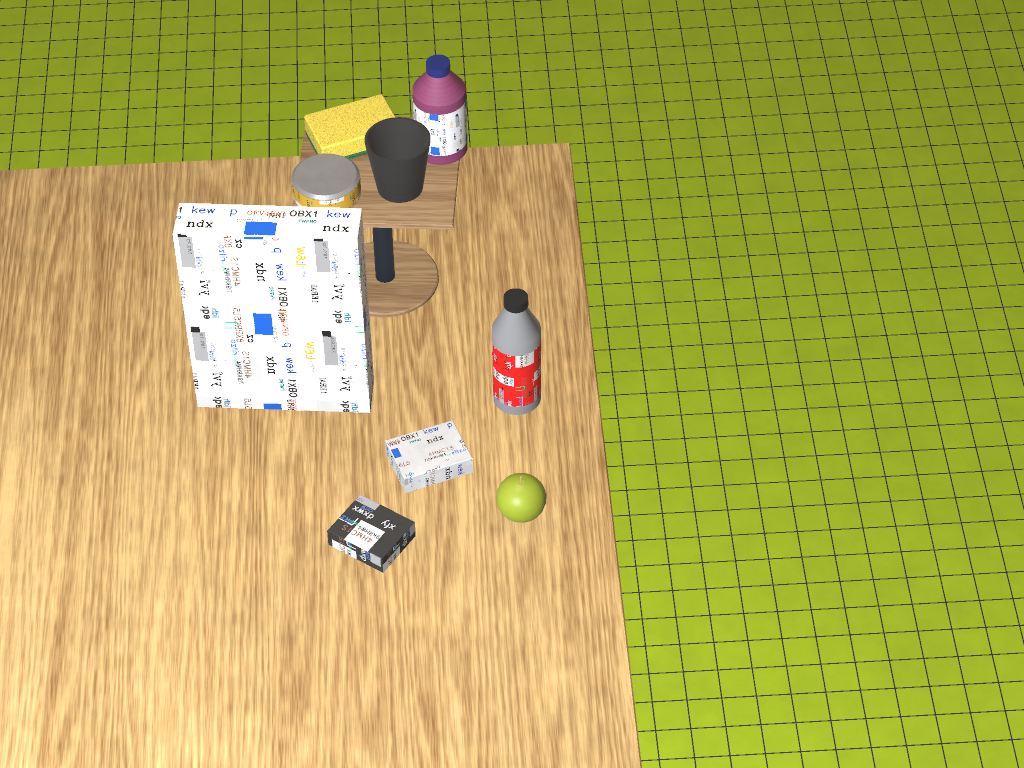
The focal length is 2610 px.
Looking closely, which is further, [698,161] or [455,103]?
[698,161]

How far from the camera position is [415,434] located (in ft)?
10.528

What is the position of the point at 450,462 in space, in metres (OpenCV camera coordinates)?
(-0.075, 0.096, 3.177)

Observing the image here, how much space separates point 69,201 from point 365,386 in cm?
57.7

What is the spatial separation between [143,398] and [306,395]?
0.697 ft

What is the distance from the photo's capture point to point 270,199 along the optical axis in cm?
354.1

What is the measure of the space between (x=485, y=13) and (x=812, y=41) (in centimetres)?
60.0

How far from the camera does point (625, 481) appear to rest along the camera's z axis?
401.2cm

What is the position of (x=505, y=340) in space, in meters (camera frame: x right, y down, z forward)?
(-0.008, -0.053, 3.175)

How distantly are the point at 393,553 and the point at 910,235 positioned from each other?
1582mm

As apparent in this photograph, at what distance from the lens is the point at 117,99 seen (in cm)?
463.6

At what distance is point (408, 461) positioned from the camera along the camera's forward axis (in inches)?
125.15

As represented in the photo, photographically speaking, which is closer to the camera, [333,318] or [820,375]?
[333,318]

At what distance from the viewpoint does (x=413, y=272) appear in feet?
11.253

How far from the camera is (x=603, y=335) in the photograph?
4226 mm

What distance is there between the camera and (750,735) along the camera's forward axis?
3686 mm

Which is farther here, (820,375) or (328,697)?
(820,375)

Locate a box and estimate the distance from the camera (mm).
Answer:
(429, 456), 3184 mm
